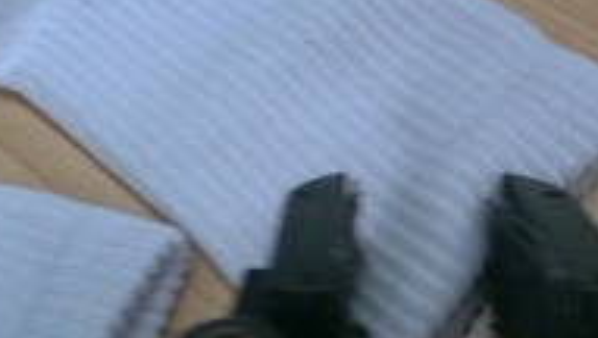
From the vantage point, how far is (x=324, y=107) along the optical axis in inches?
4.49

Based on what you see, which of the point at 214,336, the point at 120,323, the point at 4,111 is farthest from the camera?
the point at 4,111

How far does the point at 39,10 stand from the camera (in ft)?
0.47

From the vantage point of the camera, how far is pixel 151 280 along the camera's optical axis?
0.10 m

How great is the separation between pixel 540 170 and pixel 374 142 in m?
0.03

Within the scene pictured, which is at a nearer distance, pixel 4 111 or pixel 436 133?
pixel 436 133

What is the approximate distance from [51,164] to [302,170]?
54 millimetres

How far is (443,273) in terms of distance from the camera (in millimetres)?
91

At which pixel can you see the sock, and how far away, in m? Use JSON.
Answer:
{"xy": [220, 20], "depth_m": 0.133}

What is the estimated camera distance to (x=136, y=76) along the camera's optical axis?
0.13 metres

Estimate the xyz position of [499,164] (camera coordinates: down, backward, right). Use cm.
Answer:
(-0.1, -9.7, 2.9)

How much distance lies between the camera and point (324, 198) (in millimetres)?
94

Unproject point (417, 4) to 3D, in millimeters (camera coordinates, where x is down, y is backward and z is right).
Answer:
(-30, -123, 22)

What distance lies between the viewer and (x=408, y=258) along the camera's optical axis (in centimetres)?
9.4

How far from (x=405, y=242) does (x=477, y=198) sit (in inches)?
0.47

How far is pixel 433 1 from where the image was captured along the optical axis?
122 mm

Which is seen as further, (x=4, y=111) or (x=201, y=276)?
(x=4, y=111)

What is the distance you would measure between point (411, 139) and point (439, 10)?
0.03 metres
